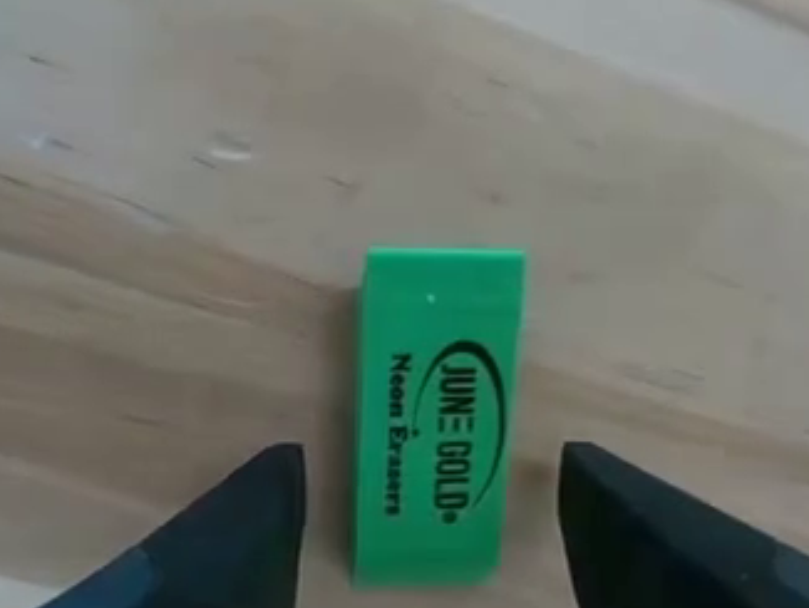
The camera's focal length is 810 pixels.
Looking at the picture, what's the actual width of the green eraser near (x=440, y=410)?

Around 19 millimeters across.

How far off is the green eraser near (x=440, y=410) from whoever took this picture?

Estimated at 100 millimeters.

